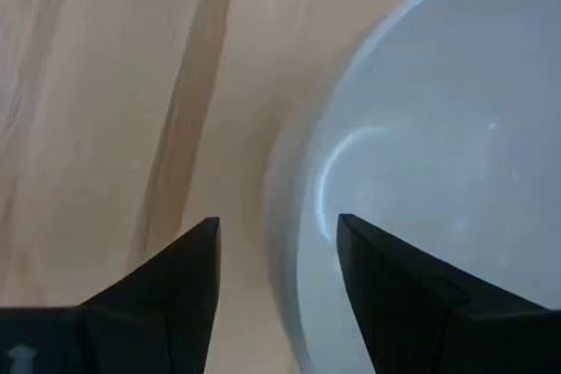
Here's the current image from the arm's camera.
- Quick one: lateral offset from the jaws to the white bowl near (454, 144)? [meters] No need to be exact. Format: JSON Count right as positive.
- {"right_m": 0.08}
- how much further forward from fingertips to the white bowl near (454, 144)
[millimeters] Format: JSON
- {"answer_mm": 53}
